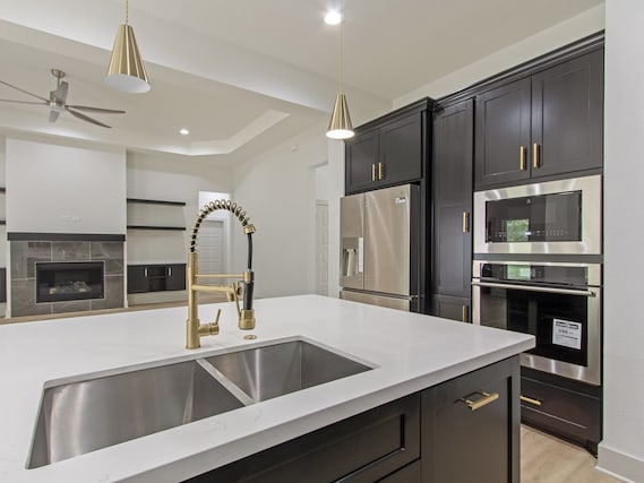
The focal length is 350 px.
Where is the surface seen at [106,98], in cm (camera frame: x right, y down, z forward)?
(-282, -187, 456)

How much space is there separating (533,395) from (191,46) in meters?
3.50

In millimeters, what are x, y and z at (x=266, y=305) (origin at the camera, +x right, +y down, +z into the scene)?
(-282, 326, 1772)

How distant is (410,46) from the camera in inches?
117

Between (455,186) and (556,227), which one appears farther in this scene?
(455,186)

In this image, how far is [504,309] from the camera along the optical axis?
93.0 inches

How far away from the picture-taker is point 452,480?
938 millimetres

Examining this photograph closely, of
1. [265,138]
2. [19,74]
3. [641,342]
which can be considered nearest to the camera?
[641,342]

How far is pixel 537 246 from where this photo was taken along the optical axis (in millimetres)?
2170

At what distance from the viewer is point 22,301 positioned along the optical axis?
5.28 metres

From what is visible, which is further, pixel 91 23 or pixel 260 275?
pixel 260 275

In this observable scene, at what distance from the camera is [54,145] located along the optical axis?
559 cm

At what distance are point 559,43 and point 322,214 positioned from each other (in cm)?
390

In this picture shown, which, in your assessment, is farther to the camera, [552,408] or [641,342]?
[552,408]

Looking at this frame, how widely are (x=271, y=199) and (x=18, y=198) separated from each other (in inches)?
150

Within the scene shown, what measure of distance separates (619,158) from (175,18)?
3007 millimetres

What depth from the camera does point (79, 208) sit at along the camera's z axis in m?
5.78

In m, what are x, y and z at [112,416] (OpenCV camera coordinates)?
(-0.54, 0.45, 0.90)

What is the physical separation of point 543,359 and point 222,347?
2011 millimetres

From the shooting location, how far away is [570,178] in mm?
2029

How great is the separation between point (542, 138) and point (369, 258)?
1599 mm

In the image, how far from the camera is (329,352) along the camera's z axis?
3.62 ft

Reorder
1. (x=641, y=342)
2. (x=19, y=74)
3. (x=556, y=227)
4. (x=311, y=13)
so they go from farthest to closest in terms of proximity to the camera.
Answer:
(x=19, y=74)
(x=311, y=13)
(x=556, y=227)
(x=641, y=342)
